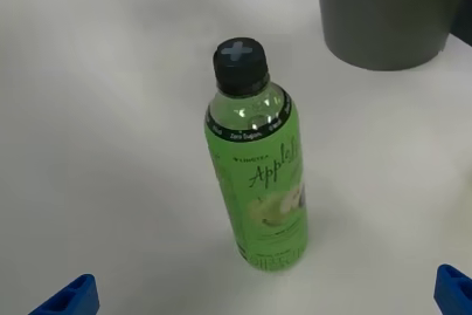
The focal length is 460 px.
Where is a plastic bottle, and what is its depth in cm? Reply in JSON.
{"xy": [252, 135], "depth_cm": 27.8}
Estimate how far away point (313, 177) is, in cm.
46.2
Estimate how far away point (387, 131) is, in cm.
49.3
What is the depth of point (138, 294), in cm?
38.9
